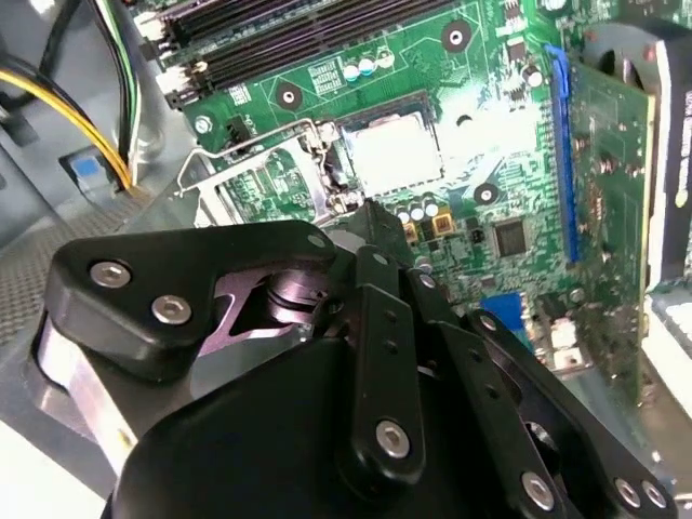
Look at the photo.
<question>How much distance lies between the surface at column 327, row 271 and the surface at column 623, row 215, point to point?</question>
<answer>0.109 m.</answer>
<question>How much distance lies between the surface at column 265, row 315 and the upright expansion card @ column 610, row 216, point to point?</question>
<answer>0.134 m.</answer>
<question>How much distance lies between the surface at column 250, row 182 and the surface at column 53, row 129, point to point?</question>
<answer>0.105 m.</answer>
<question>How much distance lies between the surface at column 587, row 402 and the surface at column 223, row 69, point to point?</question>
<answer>0.228 m.</answer>
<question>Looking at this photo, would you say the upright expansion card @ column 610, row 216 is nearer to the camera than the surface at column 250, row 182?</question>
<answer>Yes.</answer>
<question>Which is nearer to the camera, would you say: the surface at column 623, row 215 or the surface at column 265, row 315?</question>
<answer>The surface at column 265, row 315.</answer>
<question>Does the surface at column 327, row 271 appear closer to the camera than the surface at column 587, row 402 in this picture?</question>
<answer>Yes.</answer>
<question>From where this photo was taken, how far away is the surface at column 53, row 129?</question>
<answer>0.217 m.</answer>
